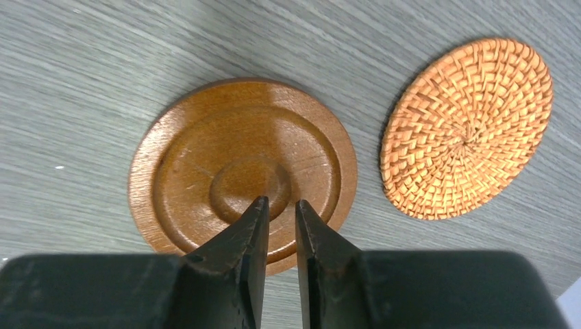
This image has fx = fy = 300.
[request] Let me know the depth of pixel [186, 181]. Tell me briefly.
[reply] From where the picture was taken, pixel [186, 181] is about 13.4cm away.
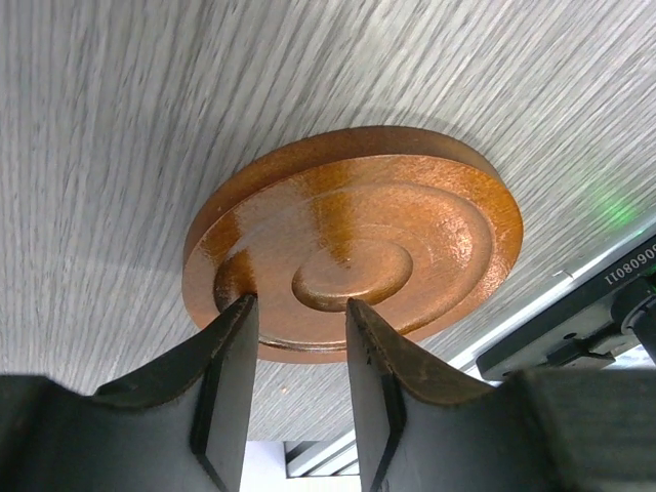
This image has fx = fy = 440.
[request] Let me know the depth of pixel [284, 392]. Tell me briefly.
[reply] From where the picture was taken, pixel [284, 392] is about 23.3cm away.
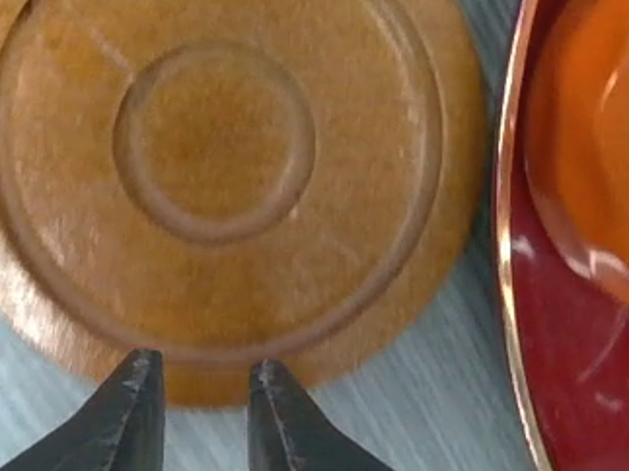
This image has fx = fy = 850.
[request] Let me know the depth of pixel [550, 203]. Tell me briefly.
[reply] From where the picture was taken, pixel [550, 203] is about 17.1cm away.
